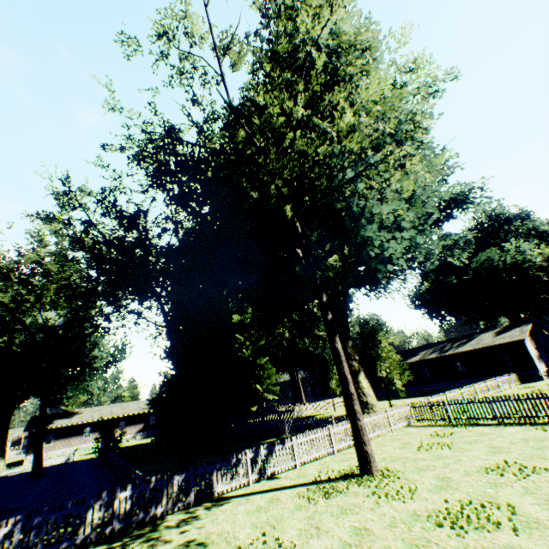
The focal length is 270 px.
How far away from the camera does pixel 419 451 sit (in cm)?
1208

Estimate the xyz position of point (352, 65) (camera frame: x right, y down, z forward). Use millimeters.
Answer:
(2993, -7966, 10469)

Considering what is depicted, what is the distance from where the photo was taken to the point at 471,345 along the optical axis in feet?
115

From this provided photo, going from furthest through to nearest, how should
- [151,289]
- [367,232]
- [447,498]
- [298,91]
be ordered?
[151,289]
[367,232]
[298,91]
[447,498]

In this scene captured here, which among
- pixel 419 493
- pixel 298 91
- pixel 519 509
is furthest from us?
pixel 298 91

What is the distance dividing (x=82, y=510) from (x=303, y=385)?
71.9 metres

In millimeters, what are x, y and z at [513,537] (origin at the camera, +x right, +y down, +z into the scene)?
(4698, 5171, 5398)

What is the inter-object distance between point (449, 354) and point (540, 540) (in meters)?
37.3

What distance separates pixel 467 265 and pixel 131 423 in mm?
65704

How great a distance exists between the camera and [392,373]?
21.2 metres

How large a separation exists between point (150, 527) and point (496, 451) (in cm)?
1263

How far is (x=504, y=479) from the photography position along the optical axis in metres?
7.92

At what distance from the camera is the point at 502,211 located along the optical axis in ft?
163

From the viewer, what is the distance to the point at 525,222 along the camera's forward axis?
5109cm

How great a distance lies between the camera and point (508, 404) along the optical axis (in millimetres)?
14516

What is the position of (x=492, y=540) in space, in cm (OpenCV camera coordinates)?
(430, 525, 541)

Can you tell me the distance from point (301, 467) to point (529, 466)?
8532 millimetres

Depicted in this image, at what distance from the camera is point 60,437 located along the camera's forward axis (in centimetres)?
4369

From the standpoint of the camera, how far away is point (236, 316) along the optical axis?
54250 millimetres

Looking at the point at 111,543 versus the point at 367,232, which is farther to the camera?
the point at 367,232

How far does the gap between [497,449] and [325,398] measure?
5429cm

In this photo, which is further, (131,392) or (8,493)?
(131,392)

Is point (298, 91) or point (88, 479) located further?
point (88, 479)
